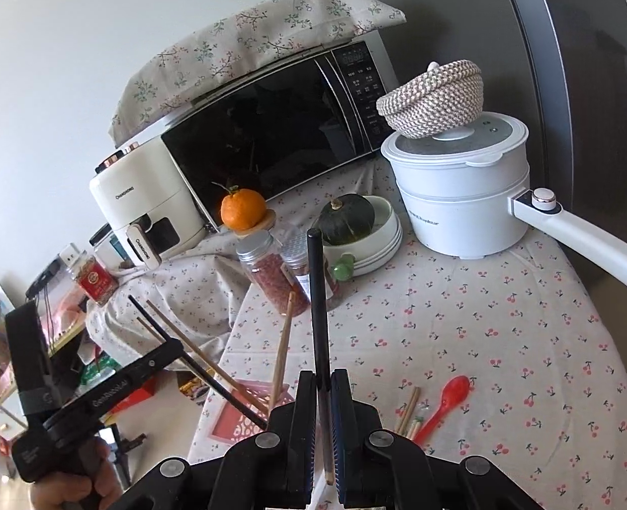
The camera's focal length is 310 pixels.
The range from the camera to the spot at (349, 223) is 20 in.
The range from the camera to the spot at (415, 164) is 15 in.
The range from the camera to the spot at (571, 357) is 10 in.
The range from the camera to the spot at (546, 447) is 8 in.
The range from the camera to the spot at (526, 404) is 10 in.
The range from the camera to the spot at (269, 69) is 21 in.
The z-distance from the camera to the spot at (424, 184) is 16 in.
